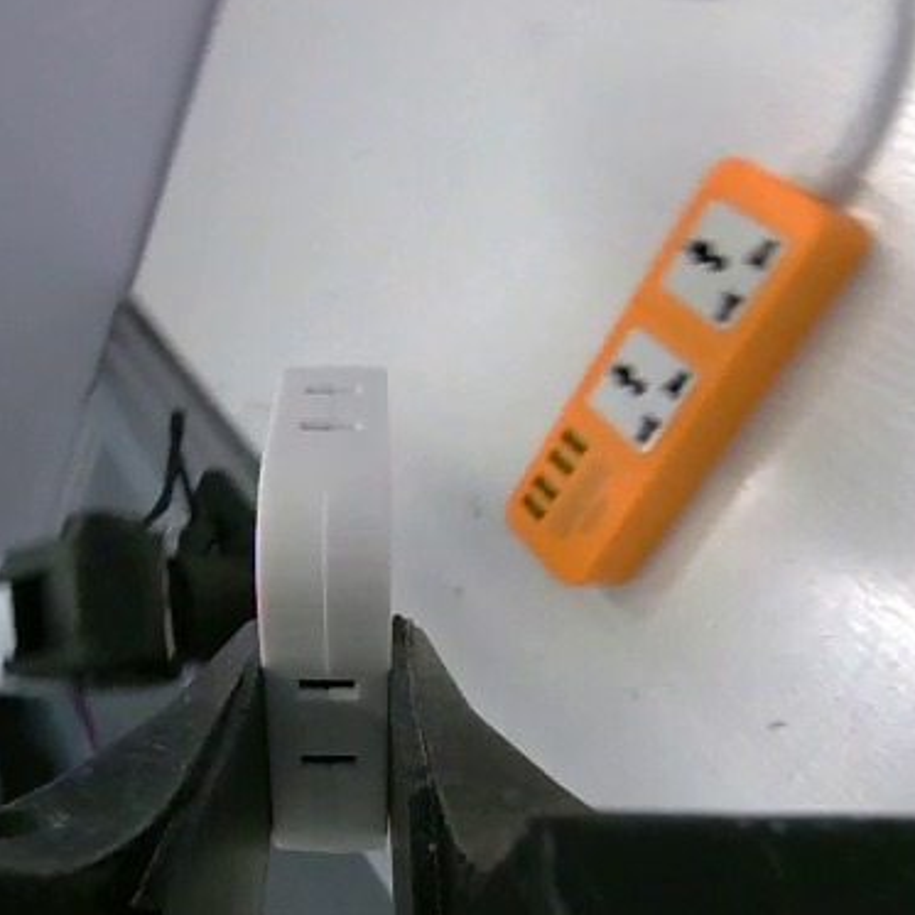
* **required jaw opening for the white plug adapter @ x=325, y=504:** 1.7 cm
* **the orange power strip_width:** 5.5 cm
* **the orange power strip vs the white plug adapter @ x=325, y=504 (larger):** the orange power strip
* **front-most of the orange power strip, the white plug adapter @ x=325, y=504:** the white plug adapter
